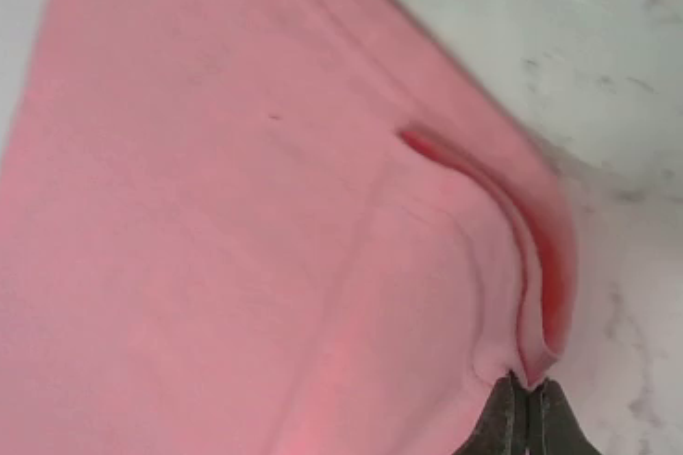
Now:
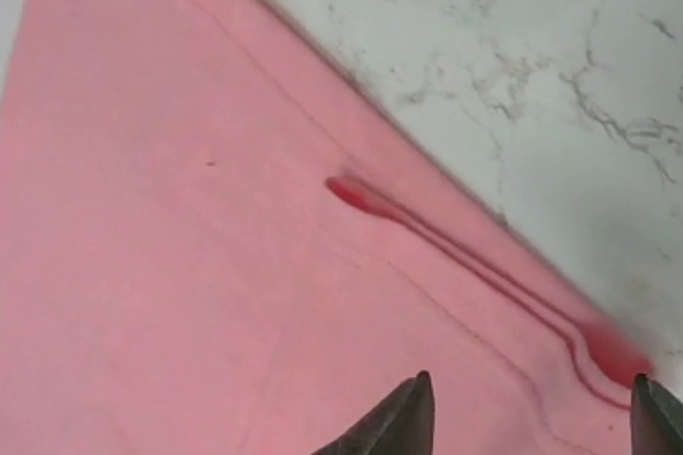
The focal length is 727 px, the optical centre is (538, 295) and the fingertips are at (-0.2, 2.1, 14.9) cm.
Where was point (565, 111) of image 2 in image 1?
out of view
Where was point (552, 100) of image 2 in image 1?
out of view
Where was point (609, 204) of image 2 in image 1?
out of view
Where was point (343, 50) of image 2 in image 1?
[541, 131]
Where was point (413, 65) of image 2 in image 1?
[633, 162]
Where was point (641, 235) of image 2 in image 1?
out of view
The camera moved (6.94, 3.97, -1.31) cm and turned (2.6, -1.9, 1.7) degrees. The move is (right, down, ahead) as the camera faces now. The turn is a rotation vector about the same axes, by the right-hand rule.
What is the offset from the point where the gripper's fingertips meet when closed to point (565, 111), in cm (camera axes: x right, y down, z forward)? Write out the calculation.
Match in image 1: out of view, so can't triangulate
Estimated depth ≈ 19.2 cm
Right of the camera = (x − centre x) × depth ÷ focal length = (565 − 538) × 19.2 ÷ 727 = 0.7 cm
Down from the camera = (y − centre y) × depth ÷ focal length = (111 − 295) × 19.2 ÷ 727 = -4.9 cm
From the fingertips = (right, down, depth) − fingertips = (0.7, -4.9, 19.2) − (-0.2, 2.1, 14.9) = (0.9, -7.0, 4.3) cm
Between the fingers? no
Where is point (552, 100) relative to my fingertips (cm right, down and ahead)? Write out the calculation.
Match in image 1: out of view, so can't triangulate
Estimated depth ≈ 19.3 cm
Right of the camera = (x − centre x) × depth ÷ focal length = (552 − 538) × 19.3 ÷ 727 = 0.4 cm
Down from the camera = (y − centre y) × depth ÷ focal length = (100 − 295) × 19.3 ÷ 727 = -5.2 cm
From the fingertips = (right, down, depth) − fingertips = (0.4, -5.2, 19.3) − (-0.2, 2.1, 14.9) = (0.6, -7.3, 4.4) cm
Between the fingers? no
